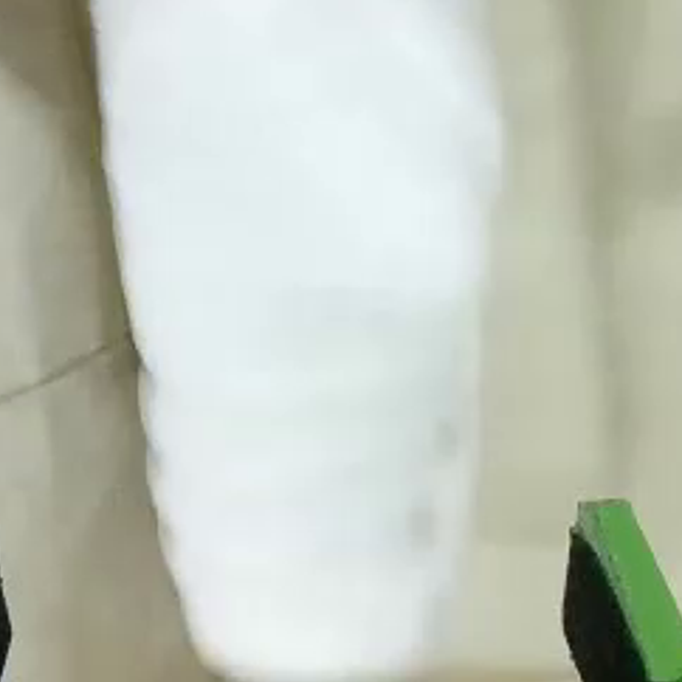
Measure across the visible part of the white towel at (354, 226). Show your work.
Actual size ≈ 8.6 cm
Endpoints: (119, 259), (493, 208)
Apparent size = √((493 − 119)² + (259 − 208)²) = 377 px
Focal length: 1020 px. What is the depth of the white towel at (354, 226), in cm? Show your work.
Depth = focal length × actual size / apparent size = 1020 × 8.6 / 377 = 23.3 cm
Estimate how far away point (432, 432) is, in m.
0.232
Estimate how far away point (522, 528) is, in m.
0.299
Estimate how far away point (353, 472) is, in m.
0.229
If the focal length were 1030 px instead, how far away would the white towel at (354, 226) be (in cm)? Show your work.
Depth = focal length × actual size / apparent size = 1030 × 8.6 / 377 = 23.5 cm
